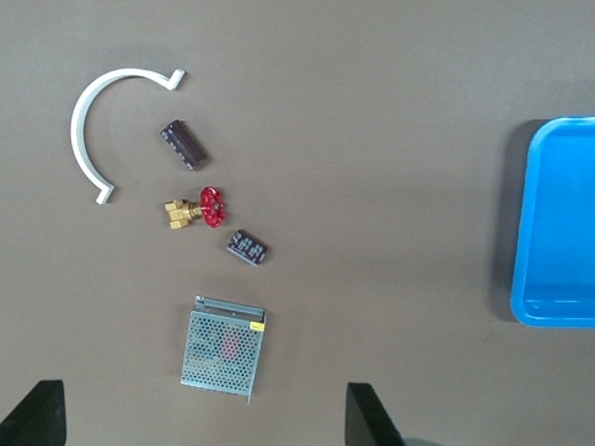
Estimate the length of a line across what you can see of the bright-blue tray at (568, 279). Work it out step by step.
Real size ≈ 26.4 cm
Opposite edges: (567, 118), (567, 327)
Apparent size = 327 − 118 = 209 px
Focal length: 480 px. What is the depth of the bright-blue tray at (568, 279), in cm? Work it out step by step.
Distance = focal length × real size / apparent size = 480 × 26.4 / 209 = 60.6 cm
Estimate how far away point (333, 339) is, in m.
0.66
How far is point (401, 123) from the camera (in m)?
0.59
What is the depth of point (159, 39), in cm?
59.2
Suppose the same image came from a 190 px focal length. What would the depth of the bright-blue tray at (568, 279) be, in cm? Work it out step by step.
Distance = focal length × real size / apparent size = 190 × 26.4 / 209 = 24.0 cm
